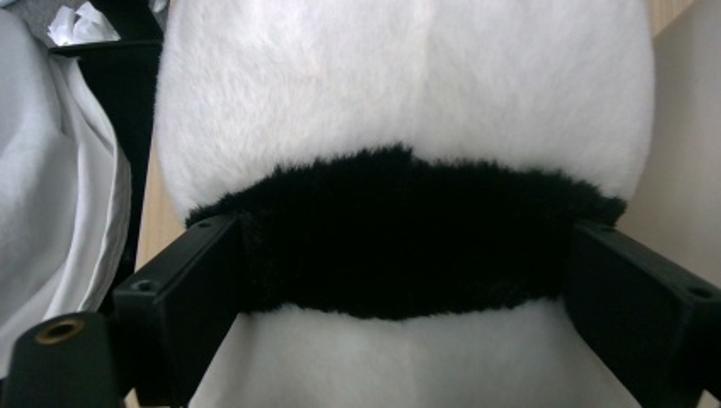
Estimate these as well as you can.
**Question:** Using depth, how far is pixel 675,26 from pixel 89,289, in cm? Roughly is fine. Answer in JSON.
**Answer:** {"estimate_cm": 35}

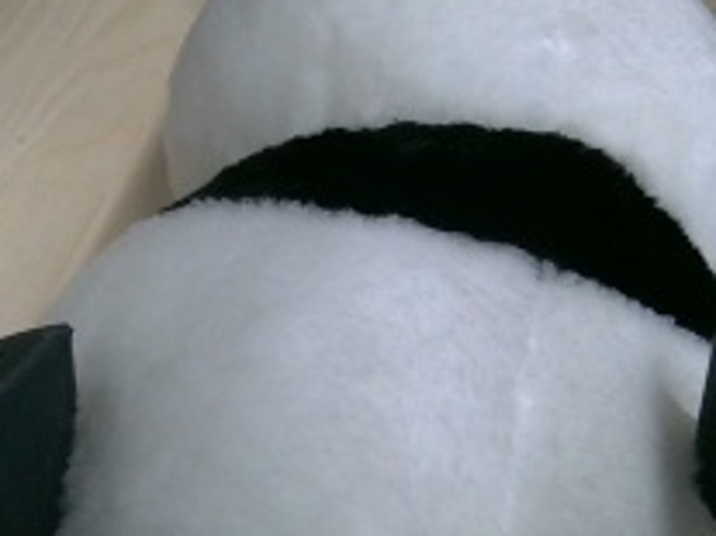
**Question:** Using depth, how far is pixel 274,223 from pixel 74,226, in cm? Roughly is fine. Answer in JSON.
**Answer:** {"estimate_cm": 15}

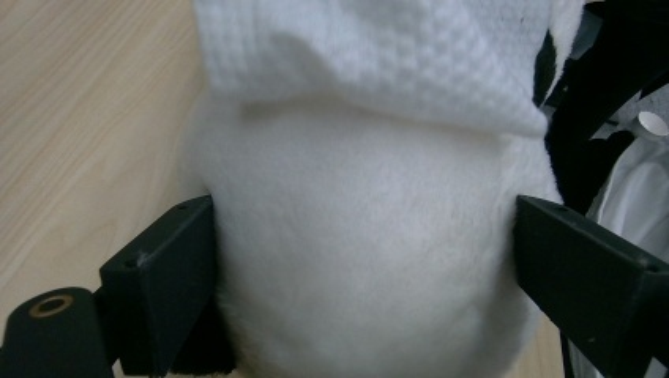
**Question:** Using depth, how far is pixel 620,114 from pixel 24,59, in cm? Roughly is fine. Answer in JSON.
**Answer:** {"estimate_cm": 163}

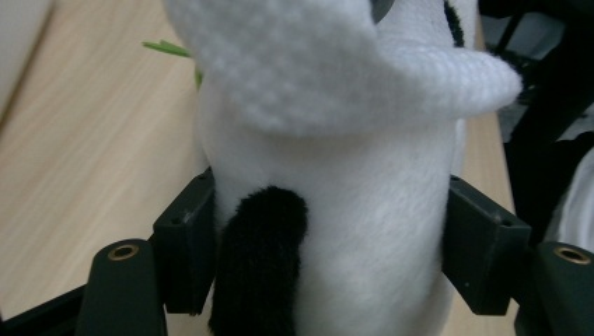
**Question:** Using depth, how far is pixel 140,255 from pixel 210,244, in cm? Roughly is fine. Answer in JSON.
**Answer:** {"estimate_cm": 2}

